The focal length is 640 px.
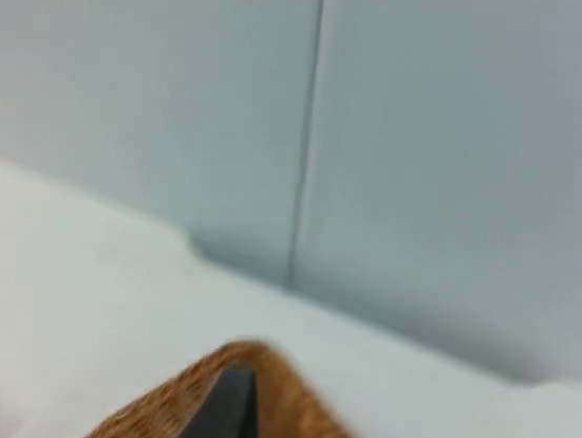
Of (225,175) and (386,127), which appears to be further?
(225,175)

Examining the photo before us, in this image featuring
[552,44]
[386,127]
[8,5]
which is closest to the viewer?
[552,44]

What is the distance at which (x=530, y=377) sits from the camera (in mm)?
634

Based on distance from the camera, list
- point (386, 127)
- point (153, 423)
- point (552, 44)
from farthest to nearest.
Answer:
point (386, 127), point (153, 423), point (552, 44)

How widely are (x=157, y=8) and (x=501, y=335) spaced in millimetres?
431

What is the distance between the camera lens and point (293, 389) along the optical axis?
498 millimetres

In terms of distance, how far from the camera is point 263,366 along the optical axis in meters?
0.521

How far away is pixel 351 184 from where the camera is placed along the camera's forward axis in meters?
0.578

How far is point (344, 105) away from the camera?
53.0 cm

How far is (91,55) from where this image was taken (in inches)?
24.01

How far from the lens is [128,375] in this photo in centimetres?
57.2

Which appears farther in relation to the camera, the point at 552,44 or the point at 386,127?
the point at 386,127

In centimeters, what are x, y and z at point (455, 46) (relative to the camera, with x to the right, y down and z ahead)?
(11.6, -12.2, 46.2)

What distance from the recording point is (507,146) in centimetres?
49.4

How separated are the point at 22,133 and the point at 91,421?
348 millimetres

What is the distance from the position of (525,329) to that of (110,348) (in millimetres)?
385

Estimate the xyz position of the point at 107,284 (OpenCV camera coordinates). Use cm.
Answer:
(-18.7, 6.6, 65.5)

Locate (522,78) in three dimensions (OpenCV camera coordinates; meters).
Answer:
(0.161, -0.098, 0.457)

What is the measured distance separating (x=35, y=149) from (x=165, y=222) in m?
0.168

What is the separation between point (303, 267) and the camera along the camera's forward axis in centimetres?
67.1

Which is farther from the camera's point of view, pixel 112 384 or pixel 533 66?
pixel 112 384

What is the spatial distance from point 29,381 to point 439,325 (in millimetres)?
387

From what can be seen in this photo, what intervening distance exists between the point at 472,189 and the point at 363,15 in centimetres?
16.6
